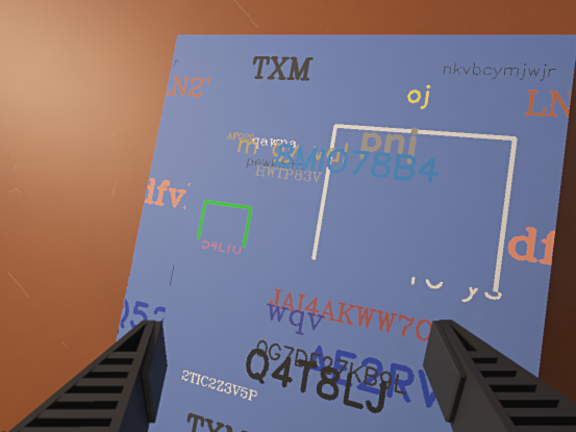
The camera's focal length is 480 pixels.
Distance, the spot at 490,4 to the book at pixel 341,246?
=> 10.1 centimeters.
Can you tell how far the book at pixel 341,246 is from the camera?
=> 16.4 centimeters.
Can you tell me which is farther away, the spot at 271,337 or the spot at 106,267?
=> The spot at 106,267.
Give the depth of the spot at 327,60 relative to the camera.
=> 17.4 centimeters.
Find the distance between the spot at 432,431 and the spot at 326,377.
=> 3.5 centimeters.
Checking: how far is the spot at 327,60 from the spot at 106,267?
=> 12.5 centimeters.
